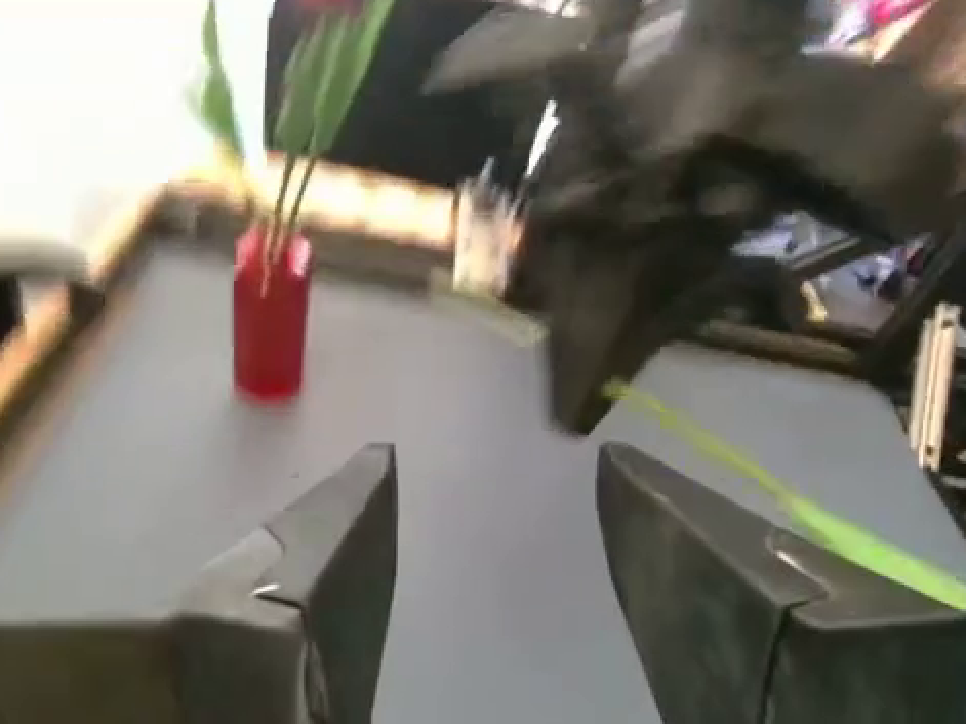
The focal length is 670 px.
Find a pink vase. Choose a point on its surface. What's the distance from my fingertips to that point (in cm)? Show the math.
Where the fingertips would meet: at (499, 477), depth ≈ 11.0 cm
Pink vase: at (273, 290), depth ≈ 43.7 cm
Ahead = object depth - fingertip depth = 43.7 - 11.0 = 32.7 cm
Right of the fingertips ≈ -11.8 cm
Down from the fingertips ≈ -6.6 cm
Total distance = sqrt(ahead^2 + right^2 + down^2) = sqrt(32.7^2 + (-11.8)^2 + (-6.6)^2) = 35.4 cm
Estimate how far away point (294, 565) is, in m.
0.066
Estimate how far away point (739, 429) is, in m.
0.586
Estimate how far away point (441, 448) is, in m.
0.501
